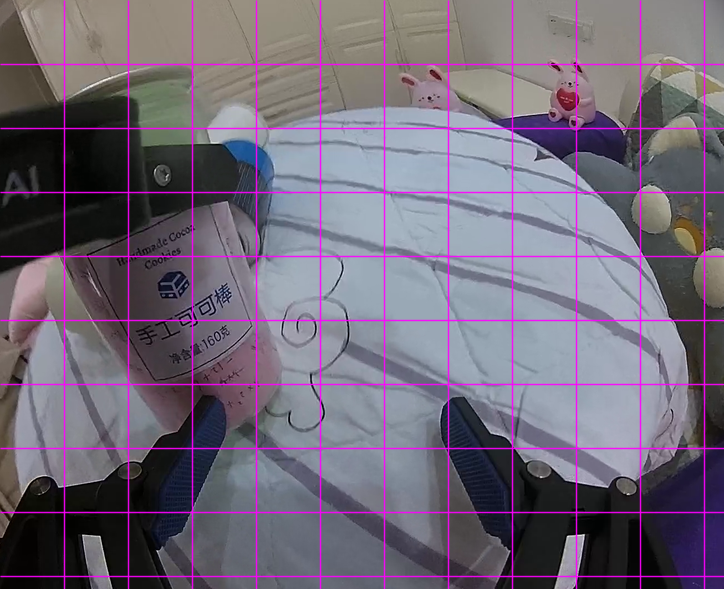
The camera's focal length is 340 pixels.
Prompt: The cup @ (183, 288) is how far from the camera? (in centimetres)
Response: 9.2

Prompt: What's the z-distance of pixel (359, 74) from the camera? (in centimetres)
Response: 163.9

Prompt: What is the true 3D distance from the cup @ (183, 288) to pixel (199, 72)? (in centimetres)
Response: 197.5

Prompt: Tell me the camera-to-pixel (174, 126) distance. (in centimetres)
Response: 8.2

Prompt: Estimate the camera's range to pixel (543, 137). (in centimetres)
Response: 58.7

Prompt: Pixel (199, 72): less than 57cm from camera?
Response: no

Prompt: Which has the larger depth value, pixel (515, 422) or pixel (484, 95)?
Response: pixel (484, 95)

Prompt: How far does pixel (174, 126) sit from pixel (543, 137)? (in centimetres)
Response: 72.2

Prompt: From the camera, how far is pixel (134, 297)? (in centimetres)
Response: 8.4

